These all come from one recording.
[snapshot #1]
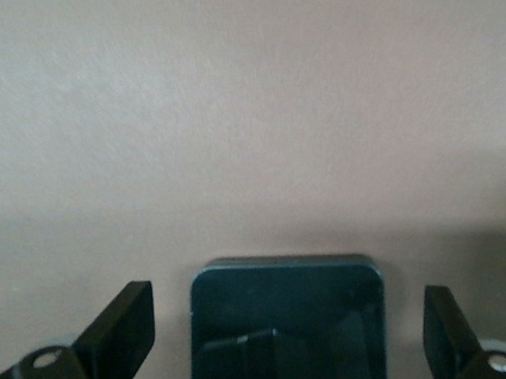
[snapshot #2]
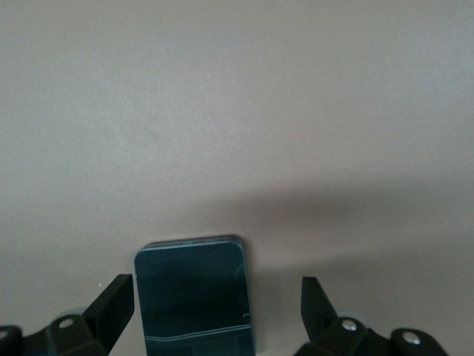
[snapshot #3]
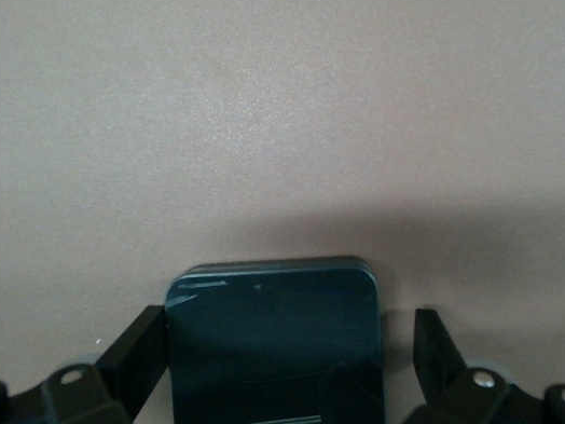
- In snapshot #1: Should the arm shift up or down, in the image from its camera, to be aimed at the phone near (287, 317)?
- Needs to go down.
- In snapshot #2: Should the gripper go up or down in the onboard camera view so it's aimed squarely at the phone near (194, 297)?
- Down in the wrist-cam view.
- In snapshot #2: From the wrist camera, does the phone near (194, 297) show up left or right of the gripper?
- I'm going with left.
